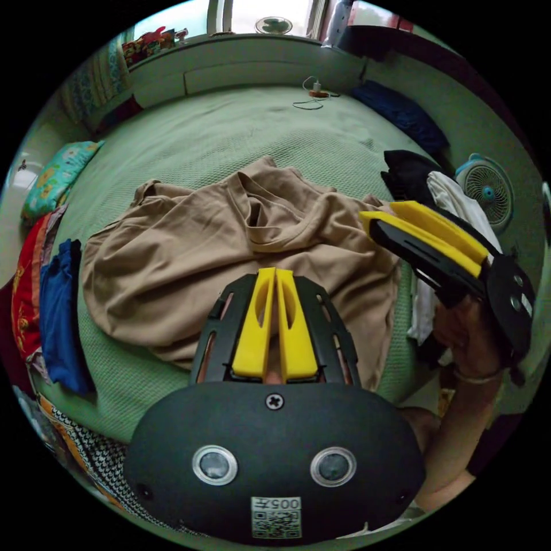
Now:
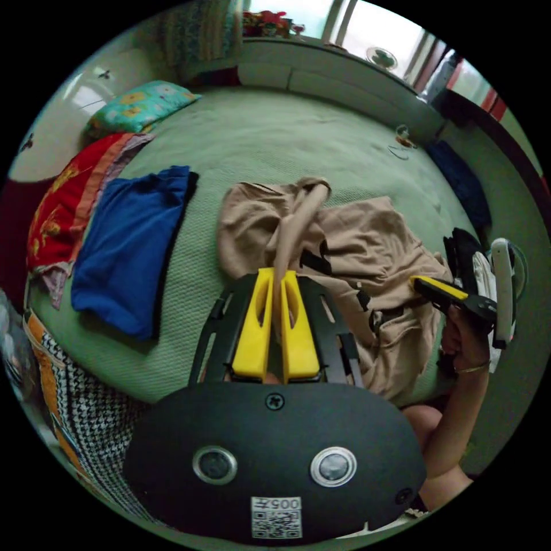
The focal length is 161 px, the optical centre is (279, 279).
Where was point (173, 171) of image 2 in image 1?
[61, 248]
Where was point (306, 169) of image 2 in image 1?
[164, 176]
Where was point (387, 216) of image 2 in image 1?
[262, 180]
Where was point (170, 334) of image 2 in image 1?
[99, 386]
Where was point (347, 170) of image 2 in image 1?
[217, 150]
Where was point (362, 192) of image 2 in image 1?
[231, 166]
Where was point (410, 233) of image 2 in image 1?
[313, 187]
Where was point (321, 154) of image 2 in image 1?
[188, 149]
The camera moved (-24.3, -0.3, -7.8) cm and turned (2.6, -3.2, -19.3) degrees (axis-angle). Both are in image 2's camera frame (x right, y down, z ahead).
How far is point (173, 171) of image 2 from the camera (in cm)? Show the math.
Match in image 1: (61, 248)
Lens distortion: too large to triangulate
Depth ≈ 26.0 cm
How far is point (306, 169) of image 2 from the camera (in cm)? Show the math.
Match in image 1: (164, 176)
Lens distortion: too large to triangulate
Depth ≈ 38.5 cm
